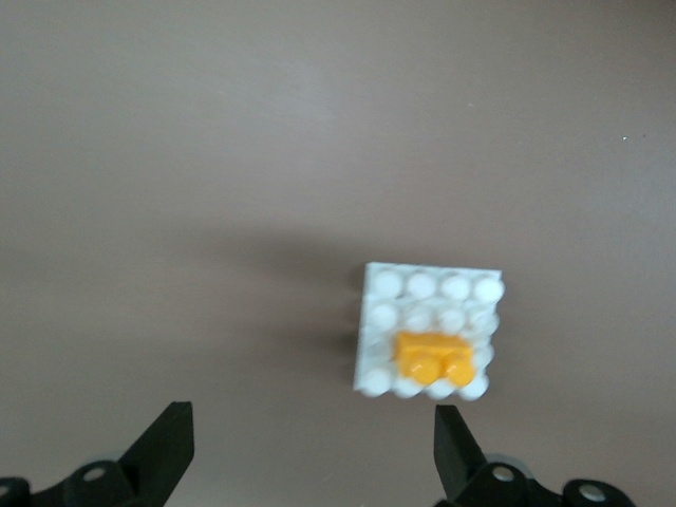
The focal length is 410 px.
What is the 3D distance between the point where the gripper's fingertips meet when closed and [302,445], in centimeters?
28.8

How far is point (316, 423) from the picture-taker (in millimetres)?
415

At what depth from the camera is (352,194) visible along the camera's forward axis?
372mm

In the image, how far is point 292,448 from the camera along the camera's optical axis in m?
0.42

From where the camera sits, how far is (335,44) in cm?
34.4

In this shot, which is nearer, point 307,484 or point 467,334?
point 467,334

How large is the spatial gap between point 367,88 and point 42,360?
1.272 feet

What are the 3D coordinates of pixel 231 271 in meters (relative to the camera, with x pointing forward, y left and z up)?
(0.377, 0.101, -0.013)

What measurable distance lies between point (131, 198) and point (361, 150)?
0.677ft

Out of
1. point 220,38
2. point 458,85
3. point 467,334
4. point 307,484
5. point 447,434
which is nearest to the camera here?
point 447,434

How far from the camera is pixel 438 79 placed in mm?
357

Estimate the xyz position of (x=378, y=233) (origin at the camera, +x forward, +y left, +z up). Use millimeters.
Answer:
(382, -35, 22)

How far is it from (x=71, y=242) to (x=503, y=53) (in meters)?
0.42

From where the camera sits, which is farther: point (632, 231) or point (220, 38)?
point (632, 231)

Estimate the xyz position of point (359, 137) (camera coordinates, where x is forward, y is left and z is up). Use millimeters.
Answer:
(362, -16, 106)

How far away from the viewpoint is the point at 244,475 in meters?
0.42

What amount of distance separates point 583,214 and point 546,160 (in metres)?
0.07

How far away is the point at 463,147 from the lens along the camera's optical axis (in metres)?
0.37

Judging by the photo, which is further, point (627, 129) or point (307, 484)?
point (307, 484)

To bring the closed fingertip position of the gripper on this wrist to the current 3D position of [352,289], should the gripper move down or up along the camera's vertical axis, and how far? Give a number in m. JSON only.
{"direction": "up", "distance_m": 0.032}

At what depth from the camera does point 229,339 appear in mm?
390

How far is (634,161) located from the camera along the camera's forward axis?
0.39 m

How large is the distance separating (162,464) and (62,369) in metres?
0.33

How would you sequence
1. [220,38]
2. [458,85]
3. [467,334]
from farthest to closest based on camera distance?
[467,334]
[458,85]
[220,38]

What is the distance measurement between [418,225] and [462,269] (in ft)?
0.20

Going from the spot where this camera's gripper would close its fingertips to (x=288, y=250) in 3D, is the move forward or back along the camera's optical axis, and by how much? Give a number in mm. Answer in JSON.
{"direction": "forward", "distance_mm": 213}

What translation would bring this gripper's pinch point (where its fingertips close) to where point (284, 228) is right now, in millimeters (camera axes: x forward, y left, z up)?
(209, 41, 89)
